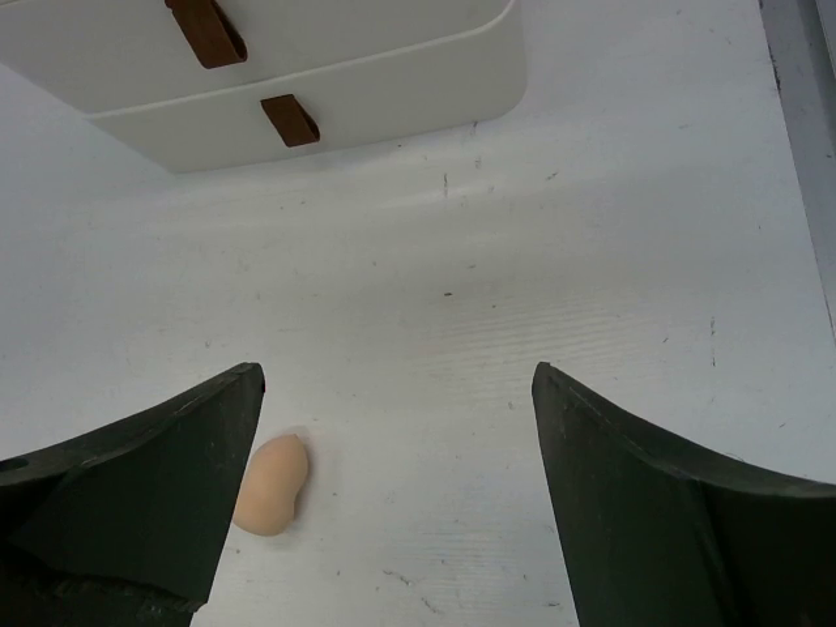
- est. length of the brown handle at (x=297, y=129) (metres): 0.033
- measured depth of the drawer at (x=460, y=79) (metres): 0.273
